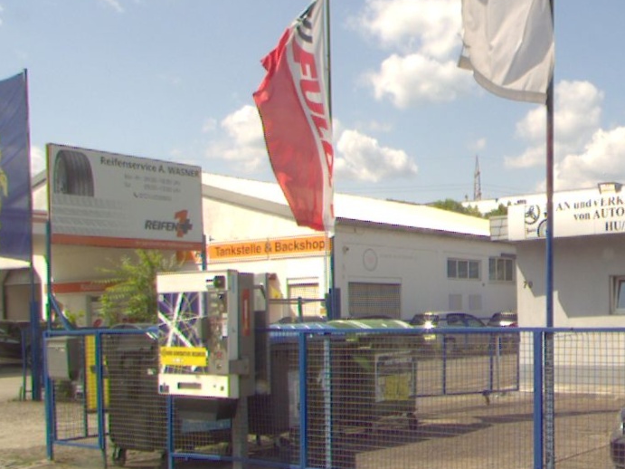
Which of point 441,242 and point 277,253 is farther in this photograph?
point 441,242

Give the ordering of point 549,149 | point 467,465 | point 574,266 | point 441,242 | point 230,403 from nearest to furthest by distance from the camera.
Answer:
point 549,149, point 230,403, point 467,465, point 574,266, point 441,242

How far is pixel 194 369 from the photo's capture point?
26.2ft

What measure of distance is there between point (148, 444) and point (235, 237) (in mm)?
25210

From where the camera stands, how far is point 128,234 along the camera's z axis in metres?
10.9

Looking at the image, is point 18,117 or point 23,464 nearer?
point 23,464

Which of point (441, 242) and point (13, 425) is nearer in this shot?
point (13, 425)

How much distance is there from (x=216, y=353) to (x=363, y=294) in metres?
24.0

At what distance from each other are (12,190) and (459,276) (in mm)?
20303

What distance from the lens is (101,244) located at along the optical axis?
10648 millimetres

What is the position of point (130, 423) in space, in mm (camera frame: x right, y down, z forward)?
(-1716, 1783, 9211)

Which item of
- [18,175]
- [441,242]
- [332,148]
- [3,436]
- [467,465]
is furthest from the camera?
[441,242]

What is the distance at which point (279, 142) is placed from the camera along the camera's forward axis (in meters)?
12.6

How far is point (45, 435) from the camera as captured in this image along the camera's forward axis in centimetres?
1247

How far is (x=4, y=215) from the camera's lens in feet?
62.0

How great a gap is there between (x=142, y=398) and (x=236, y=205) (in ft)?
83.2

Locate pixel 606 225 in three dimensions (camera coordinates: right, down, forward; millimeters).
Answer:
(5030, -209, 14831)

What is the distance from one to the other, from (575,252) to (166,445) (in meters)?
9.56

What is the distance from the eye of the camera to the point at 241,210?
112 feet

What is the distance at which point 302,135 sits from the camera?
12.7 metres

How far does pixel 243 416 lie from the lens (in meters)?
8.17

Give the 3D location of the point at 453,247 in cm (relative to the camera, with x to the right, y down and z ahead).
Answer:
(556, 46, 3533)

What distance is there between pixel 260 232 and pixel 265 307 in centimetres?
2534
